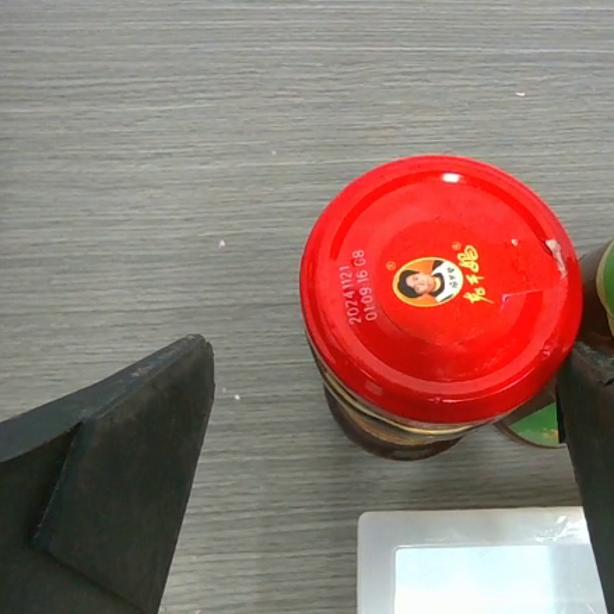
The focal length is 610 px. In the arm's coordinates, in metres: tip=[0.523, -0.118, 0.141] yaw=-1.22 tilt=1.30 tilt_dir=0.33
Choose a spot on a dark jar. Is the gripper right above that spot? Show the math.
Dark jar: pixel (441, 265)
Going straight down, the gripper lands at: (384, 354)
Offset right in the image ~ 0.012 m
Offset up in the image ~ 0.015 m
Image right, in the arm's axes = (cos(yaw), sin(yaw)) = (cos(-1.22), sin(-1.22)) = (0.344, -0.939)
Image up, in the arm's axes = (-sin(yaw), cos(yaw)) = (0.939, 0.344)
Move = offset right * image right + offset up * image up = 0.012 * (0.344, -0.939) + 0.015 * (0.939, 0.344) = (0.018, -0.006) m
Target = tip + move = (0.523, -0.118) + (0.018, -0.006) = (0.541, -0.124) m
Length of the move = sqrt(0.018**2 + (-0.006)**2) = 0.019 m
Lined up (within 0.02 m)? 0.019 < 0.02, so yes
